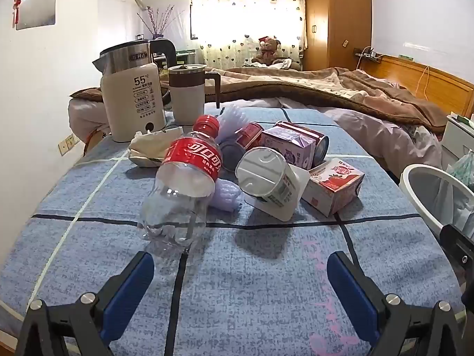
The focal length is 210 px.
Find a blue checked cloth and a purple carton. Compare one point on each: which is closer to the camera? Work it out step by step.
Blue checked cloth: at (264, 330), depth ≈ 13.1 cm
Purple carton: at (297, 147), depth ≈ 26.0 cm
Compare the depths: 13.1 < 26.0
Closer: blue checked cloth
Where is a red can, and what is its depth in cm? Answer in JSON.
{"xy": [245, 139], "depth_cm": 28.4}
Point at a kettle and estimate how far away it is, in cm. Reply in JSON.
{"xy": [131, 87], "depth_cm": 35.6}
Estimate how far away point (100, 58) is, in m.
0.307
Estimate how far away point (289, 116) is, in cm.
49.4
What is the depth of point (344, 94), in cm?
101.8
